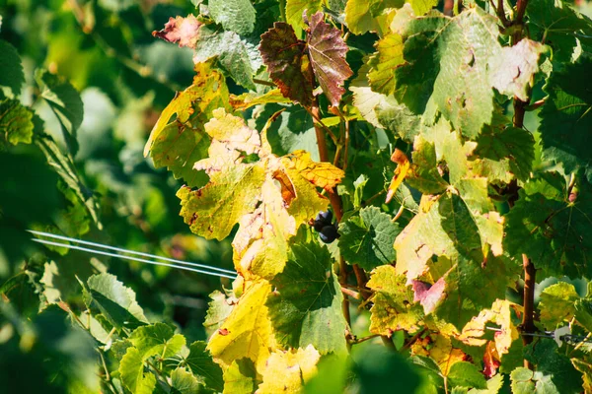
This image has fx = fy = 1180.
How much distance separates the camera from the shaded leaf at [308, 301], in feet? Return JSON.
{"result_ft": 4.0}
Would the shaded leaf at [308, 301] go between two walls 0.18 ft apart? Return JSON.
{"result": false}
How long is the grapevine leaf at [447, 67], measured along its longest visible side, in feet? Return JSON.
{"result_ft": 0.5}
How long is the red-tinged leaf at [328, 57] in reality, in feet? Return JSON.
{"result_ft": 0.3}
